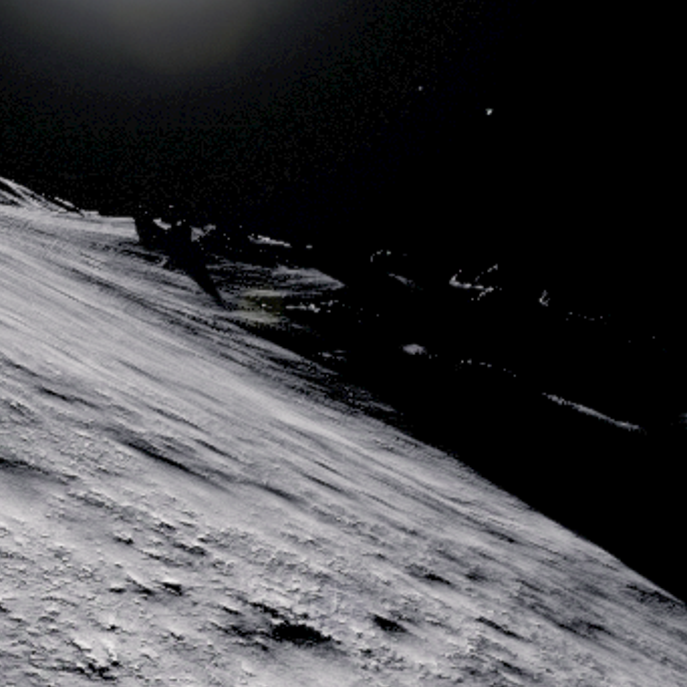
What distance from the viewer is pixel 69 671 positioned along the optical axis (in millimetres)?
2214

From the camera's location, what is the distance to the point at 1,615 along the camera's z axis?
2320 mm

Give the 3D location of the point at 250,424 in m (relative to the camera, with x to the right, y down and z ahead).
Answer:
(-1.85, 1.64, 12.50)

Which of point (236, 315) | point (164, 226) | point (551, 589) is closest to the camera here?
point (551, 589)

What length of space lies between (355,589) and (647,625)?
33.5 feet

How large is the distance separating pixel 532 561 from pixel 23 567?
12.8m

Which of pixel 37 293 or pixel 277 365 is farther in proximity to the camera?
pixel 277 365

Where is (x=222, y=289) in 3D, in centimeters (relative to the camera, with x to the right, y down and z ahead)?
(-777, -319, 4127)

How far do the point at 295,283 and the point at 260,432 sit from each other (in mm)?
34865

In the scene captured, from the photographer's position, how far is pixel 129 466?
5.49 metres

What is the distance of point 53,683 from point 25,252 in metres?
28.1

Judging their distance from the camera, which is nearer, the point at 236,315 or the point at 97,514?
the point at 97,514

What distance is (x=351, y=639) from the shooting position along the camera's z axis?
4130 millimetres

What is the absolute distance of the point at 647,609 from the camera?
588 inches

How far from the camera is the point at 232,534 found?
5.07 m

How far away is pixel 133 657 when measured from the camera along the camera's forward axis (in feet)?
8.30

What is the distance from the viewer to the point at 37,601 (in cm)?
255

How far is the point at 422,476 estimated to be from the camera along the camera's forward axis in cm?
1863

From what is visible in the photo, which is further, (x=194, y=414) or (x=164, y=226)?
(x=164, y=226)

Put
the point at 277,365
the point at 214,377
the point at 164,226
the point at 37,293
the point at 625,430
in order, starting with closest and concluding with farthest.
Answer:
the point at 37,293
the point at 214,377
the point at 277,365
the point at 625,430
the point at 164,226

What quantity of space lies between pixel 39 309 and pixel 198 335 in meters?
12.4

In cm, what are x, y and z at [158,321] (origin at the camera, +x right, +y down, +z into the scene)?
(-704, -71, 2418)

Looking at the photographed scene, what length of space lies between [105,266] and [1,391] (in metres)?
31.6
